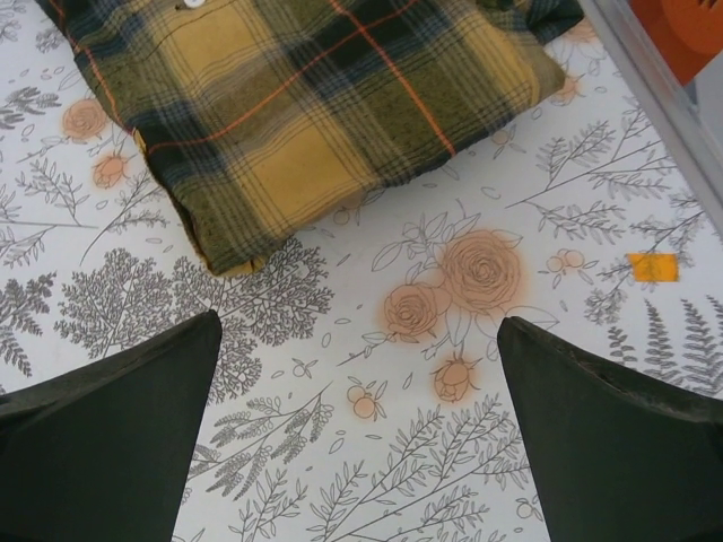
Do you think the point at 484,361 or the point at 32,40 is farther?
the point at 32,40

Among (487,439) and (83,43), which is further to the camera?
(83,43)

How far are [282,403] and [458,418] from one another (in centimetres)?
8.5

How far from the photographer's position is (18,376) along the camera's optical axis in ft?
0.737

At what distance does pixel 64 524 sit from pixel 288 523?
0.484 feet

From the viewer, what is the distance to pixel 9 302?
234 millimetres

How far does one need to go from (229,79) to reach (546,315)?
202mm

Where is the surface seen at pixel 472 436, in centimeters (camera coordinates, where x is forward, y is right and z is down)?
(20.9, 5.1, 7.9)

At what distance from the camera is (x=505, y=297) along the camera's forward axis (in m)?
0.224

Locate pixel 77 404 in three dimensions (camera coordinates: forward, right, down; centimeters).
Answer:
(7.6, -4.9, 2.3)

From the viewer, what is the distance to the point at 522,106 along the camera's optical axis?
0.713ft

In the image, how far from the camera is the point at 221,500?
20.6 centimetres

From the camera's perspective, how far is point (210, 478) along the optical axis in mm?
209

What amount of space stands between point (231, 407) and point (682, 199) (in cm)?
25.7

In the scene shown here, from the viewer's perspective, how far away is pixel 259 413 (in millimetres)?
215

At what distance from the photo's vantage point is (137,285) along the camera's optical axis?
9.20 inches

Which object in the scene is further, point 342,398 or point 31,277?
point 31,277
